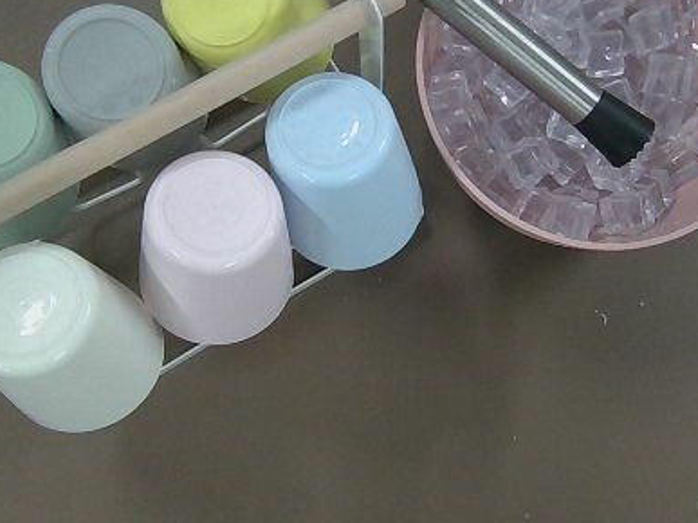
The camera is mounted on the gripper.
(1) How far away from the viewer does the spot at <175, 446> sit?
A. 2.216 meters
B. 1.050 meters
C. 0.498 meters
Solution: C. 0.498 meters
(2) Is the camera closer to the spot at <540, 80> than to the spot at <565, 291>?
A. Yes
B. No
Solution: A. Yes
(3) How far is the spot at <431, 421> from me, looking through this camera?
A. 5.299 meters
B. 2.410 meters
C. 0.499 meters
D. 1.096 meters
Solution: C. 0.499 meters
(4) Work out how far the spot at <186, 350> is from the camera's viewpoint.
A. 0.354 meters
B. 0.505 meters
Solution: B. 0.505 meters
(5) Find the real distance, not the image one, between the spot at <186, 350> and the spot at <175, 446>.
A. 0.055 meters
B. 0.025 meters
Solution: A. 0.055 meters
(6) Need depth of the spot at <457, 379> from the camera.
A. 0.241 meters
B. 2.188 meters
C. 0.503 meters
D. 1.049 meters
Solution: C. 0.503 meters
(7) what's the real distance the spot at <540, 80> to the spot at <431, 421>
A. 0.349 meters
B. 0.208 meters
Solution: B. 0.208 meters
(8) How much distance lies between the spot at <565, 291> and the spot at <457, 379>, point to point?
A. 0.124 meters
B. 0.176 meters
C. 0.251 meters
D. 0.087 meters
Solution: D. 0.087 meters
